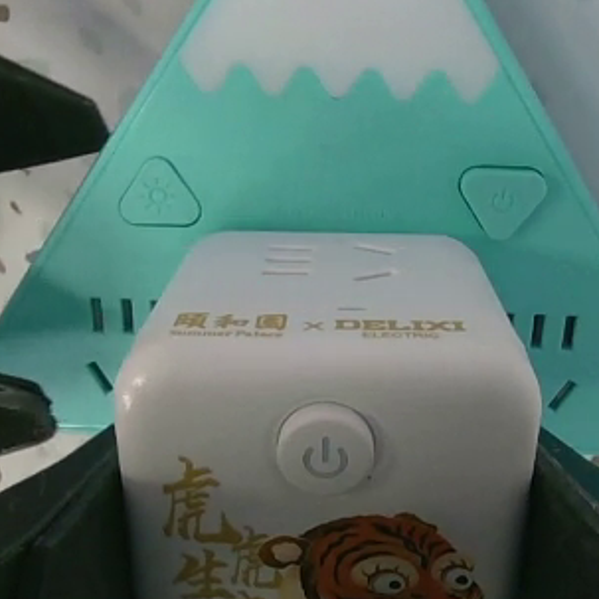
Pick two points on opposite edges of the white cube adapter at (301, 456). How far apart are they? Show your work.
Actual size ≈ 5.5 cm
Opposite edges: (121, 456), (532, 456)
Size in pixels = 532 - 121 = 411 px
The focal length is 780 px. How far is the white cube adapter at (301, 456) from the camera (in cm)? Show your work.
Distance = focal length × actual size / size in pixels = 780 × 5.5 / 411 = 10.4 cm
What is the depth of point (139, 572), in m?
0.111
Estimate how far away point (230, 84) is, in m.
0.142
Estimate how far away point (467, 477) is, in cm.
10.3
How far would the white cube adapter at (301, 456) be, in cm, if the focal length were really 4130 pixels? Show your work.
Distance = focal length × actual size / size in pixels = 4130 × 5.5 / 411 = 55.3 cm
